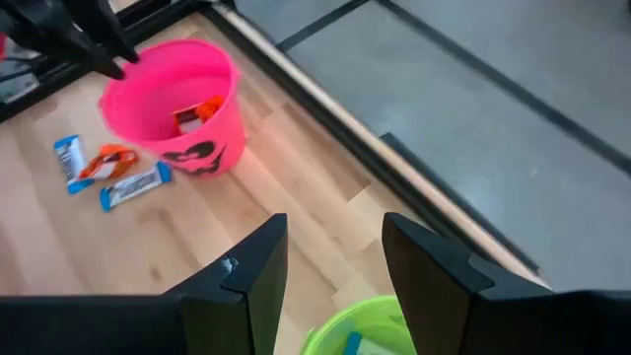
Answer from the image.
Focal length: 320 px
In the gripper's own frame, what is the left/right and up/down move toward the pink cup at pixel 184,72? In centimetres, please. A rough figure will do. left by 18 centimetres and up by 4 centimetres
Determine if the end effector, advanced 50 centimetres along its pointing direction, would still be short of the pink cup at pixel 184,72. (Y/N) N
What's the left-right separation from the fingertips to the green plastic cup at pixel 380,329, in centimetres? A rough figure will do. right by 5 centimetres
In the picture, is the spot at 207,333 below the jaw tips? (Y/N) Y
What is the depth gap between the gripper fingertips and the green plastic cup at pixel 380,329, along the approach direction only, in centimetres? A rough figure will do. 15 centimetres
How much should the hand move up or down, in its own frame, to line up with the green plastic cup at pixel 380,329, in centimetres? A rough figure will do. down by 20 centimetres
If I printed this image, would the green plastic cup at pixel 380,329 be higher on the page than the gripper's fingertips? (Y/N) N
